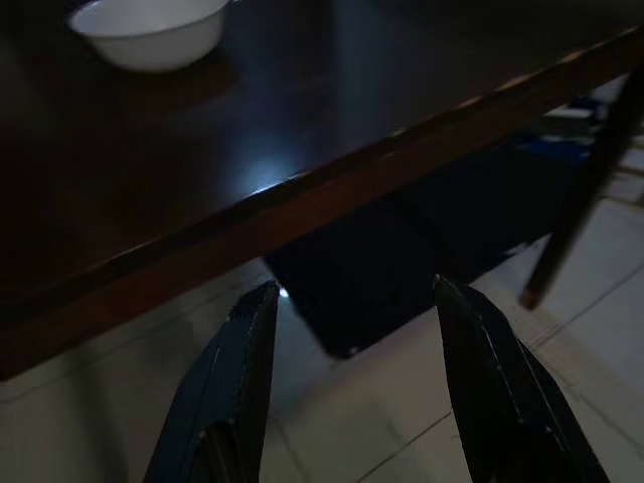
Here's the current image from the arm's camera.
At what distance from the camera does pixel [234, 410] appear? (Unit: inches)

2.6

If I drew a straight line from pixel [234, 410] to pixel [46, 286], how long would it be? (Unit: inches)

8.9

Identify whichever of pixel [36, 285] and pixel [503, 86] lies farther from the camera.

pixel [503, 86]

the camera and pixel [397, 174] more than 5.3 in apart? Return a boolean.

true

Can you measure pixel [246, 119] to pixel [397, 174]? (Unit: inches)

5.1

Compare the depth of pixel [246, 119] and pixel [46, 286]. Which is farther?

pixel [246, 119]

